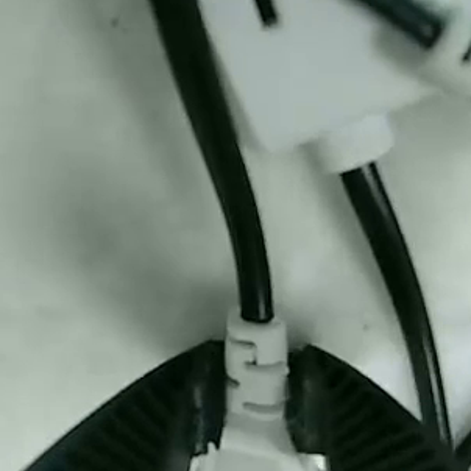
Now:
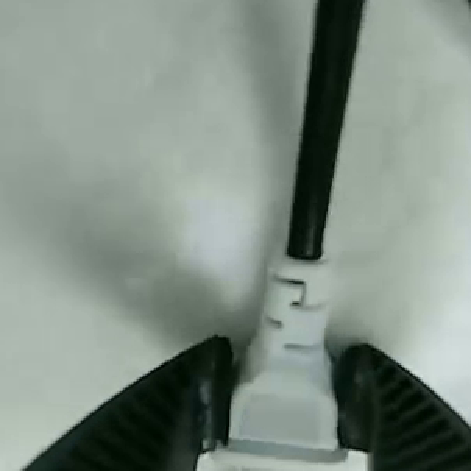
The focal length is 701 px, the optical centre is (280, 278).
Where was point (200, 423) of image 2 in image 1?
on the gripper
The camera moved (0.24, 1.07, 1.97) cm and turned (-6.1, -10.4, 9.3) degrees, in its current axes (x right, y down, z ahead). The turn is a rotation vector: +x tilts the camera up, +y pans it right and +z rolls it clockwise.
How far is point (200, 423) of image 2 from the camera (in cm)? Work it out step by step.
In image 1: it moves with the camera, so can't triangulate
Depth by eye ≈ 11.8 cm
